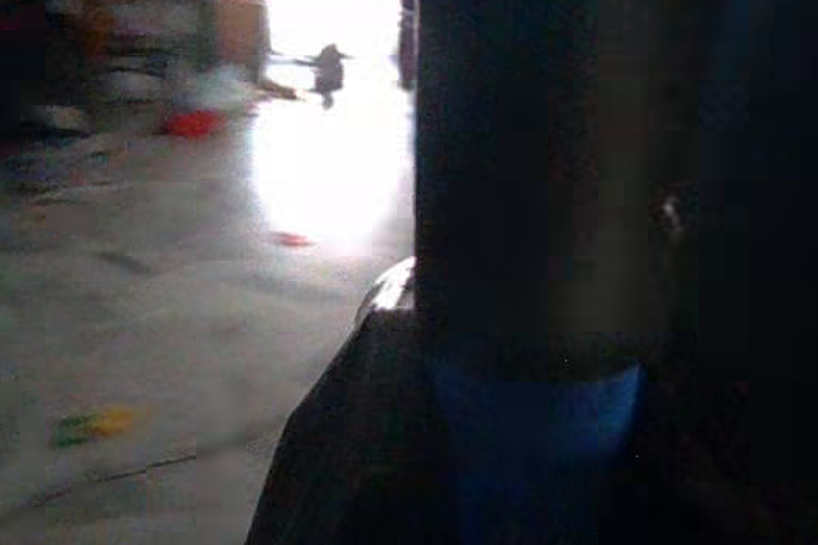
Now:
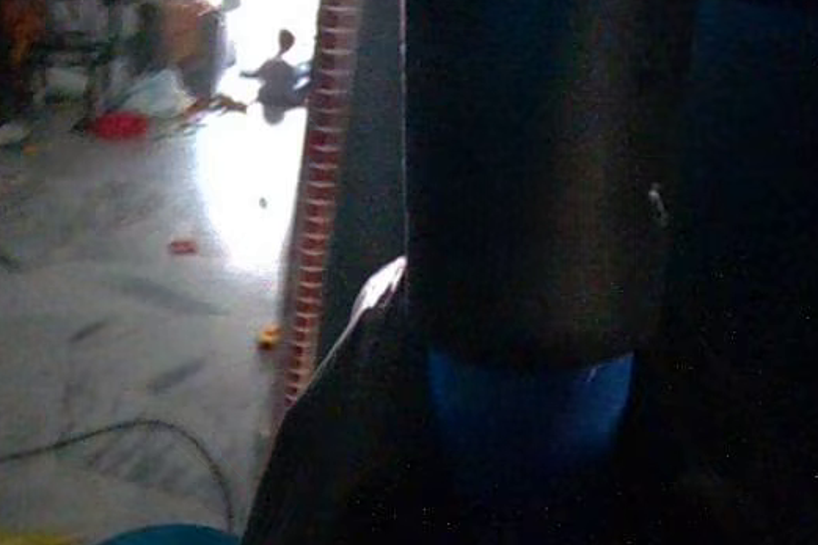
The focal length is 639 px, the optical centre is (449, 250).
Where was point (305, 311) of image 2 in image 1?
hidden
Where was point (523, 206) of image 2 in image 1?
on the gripper
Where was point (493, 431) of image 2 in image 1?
on the gripper
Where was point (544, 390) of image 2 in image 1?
on the gripper
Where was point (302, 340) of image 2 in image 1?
hidden
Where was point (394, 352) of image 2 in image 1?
on the gripper
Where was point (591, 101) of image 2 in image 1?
on the gripper
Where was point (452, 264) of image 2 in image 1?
on the gripper
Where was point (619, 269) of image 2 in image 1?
on the gripper
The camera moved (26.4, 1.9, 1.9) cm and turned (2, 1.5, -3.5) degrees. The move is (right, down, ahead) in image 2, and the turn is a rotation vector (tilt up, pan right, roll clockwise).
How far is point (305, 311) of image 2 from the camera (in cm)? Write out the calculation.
Same point in image 1: hidden, so can't triangulate
Depth by eye ≈ 64.7 cm
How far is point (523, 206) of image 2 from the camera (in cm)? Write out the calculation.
Same point in image 1: it moves with the camera, so can't triangulate
Depth by eye ≈ 5.7 cm
